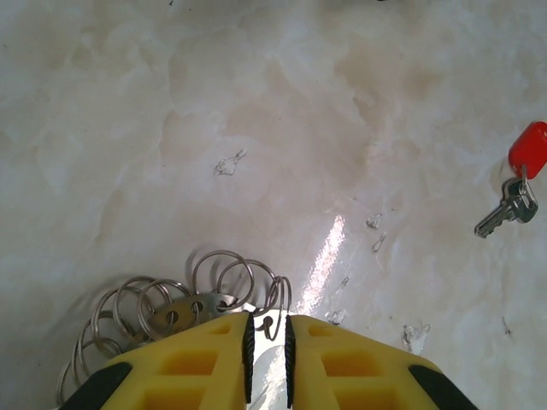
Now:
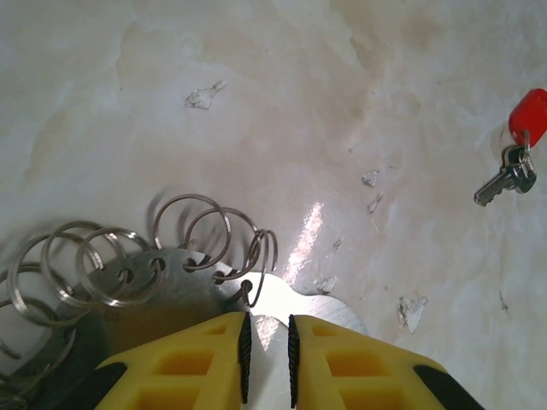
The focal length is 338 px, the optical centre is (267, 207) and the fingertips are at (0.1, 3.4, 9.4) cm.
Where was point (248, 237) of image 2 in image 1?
[268, 281]
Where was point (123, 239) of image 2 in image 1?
[170, 288]
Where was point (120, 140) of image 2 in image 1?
[164, 208]
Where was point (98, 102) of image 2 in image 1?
[147, 178]
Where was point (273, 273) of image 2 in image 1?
[289, 310]
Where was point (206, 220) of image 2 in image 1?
[233, 269]
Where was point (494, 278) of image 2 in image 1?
[496, 305]
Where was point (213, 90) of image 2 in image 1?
[236, 158]
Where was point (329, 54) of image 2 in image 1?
[334, 114]
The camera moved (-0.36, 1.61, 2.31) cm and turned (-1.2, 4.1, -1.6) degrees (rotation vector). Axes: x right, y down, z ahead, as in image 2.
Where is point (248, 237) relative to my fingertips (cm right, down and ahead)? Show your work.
Match in image 1: (268, 281)
Lens distortion: small
With the camera's turn undone = (268, 281) rotated by (1.2, -4.1, 1.6) degrees = (242, 273)
Parallax in y = 273 − 237 = 36 px
Pixels from centre = 273 − 207 = 66 px
Depth = (focal length × move down − pixels from centre × move ahead) / parallax = (338 × 1.61 − 66 × 2.31) / 36 = (544.18 − 152.46) / 36 = 391.72 / 36 = 10.9 cm
Right of the camera = (x − centre x) × depth / focal length = (248 − 267) × 10.9 / 338 = -0.6 cm
Down from the camera = (y − centre y) × depth / focal length = (237 − 207) × 10.9 / 338 = 1.0 cm
Offset = (right, down, depth) − fingertips = (-0.6, 1.0, 10.9) − (0.1, 3.4, 9.4) = (-0.7, -2.4, 1.5) cm
Would the fingertips close on that exact spot? no
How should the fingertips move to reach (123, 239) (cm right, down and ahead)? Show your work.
Match in image 1: (170, 288)
Lens distortion: small
With the camera's turn undone = (170, 288) rotated by (1.2, -4.1, 1.6) degrees = (142, 279)
Parallax in y = 279 − 239 = 40 px
Pixels from centre = 279 − 207 = 72 px
Depth = (focal length × move down − pixels from centre × move ahead) / parallax = (338 × 1.61 − 72 × 2.31) / 40 = (544.18 − 166.32) / 40 = 377.86 / 40 = 9.4 cm
Right of the camera = (x − centre x) × depth / focal length = (123 − 267) × 9.4 / 338 = -4.0 cm
Down from the camera = (y − centre y) × depth / focal length = (239 − 207) × 9.4 / 338 = 0.9 cm
Offset = (right, down, depth) − fingertips = (-4.0, 0.9, 9.4) − (0.1, 3.4, 9.4) = (-4.1, -2.5, 0.0) cm
Would the fingertips close on that exact spot? no
